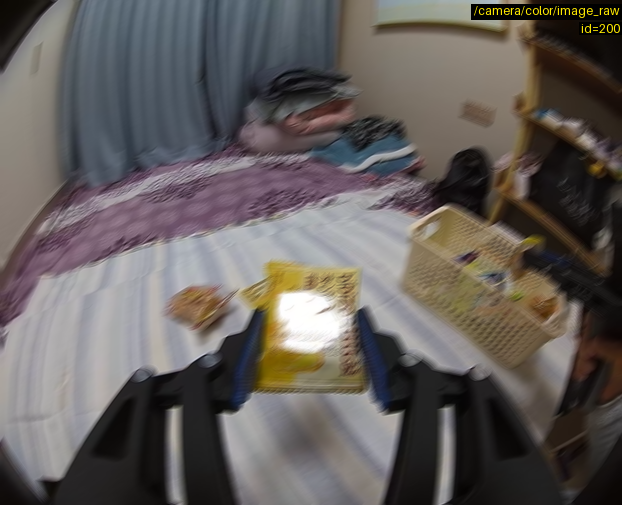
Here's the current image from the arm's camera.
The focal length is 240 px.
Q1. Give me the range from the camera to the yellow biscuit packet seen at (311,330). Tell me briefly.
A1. About 4.5 inches.

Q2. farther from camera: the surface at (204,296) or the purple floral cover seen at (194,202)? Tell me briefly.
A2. The purple floral cover seen at (194,202) is further.

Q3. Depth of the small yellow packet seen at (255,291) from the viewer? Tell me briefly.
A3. I'd say 13.7 inches.

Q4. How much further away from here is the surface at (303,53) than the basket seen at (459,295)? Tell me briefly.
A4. My estimate is 38.9 inches.

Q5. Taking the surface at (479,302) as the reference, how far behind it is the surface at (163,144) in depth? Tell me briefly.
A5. Around 33.4 inches deeper.

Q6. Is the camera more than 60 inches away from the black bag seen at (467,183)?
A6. no

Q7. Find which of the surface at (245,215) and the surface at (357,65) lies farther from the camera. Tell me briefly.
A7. It's the surface at (357,65).

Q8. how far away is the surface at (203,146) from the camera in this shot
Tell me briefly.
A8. I'd estimate 48.1 inches.

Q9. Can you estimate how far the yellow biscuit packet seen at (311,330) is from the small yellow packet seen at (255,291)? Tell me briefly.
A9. They're about 9.8 inches apart.

